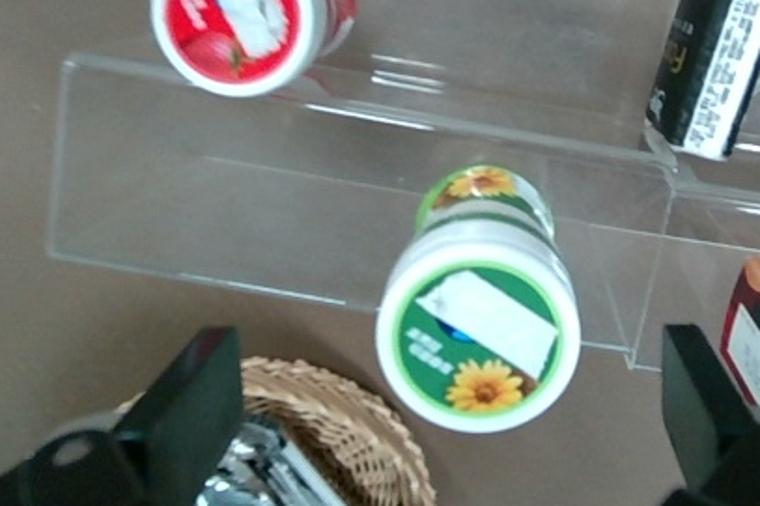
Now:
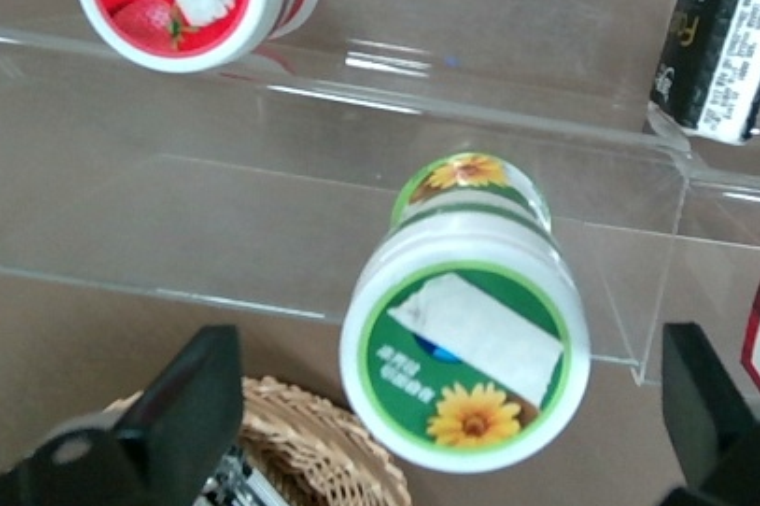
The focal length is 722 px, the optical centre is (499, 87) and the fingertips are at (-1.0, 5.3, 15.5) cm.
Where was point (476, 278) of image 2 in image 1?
[488, 275]
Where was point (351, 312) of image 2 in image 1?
[386, 301]
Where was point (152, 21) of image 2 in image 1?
[217, 53]
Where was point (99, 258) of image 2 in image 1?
[165, 252]
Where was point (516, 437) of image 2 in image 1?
[518, 404]
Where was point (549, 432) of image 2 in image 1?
[546, 401]
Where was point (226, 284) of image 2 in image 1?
[273, 276]
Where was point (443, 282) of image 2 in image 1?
[461, 278]
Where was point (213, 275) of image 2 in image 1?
[262, 267]
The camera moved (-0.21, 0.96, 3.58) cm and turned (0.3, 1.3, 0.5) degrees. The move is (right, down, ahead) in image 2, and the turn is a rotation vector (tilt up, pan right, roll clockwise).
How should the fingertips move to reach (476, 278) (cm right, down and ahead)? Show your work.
Match in image 1: (488, 275)
Lens distortion: small
Corrected for the turn = (488, 275) rotated by (-0.3, -1.3, -0.5) degrees = (473, 279)
Shift in x = 473 − 476 = -3 px, too small to triangulate
Depth by eye ≈ 15.2 cm
Right of the camera = (x − centre x) × depth ÷ focal length = (476 − 499) × 15.2 ÷ 722 = -0.5 cm
Down from the camera = (y − centre y) × depth ÷ focal length = (278 − 87) × 15.2 ÷ 722 = 4.0 cm
Offset = (right, down, depth) − fingertips = (-0.5, 4.0, 15.2) − (-1.0, 5.3, 15.5) = (0.5, -1.3, -0.3) cm
Between the fingers? maybe
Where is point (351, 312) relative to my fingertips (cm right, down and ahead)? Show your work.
Match in image 1: (386, 301)
Lens distortion: small
Corrected for the turn = (386, 301) rotated by (-0.3, -1.3, -0.5) degrees = (371, 307)
Shift in x = 371 − 351 = 20 px
Pixels from centre = 371 − 499 = -128 px
Depth = (focal length × move right − pixels from centre × move ahead) ÷ shift = (722 × (-0.21) − (-128) × 3.58) ÷ 20 = (-151.62 − (-458.24)) ÷ 20 = 306.62 ÷ 20 = 15.3 cm
Right of the camera = (x − centre x) × depth ÷ focal length = (351 − 499) × 15.3 ÷ 722 = -3.1 cm
Down from the camera = (y − centre y) × depth ÷ focal length = (312 − 87) × 15.3 ÷ 722 = 4.8 cm
Offset = (right, down, depth) − fingertips = (-3.1, 4.8, 15.3) − (-1.0, 5.3, 15.5) = (-2.1, -0.5, -0.2) cm
Between the fingers? maybe
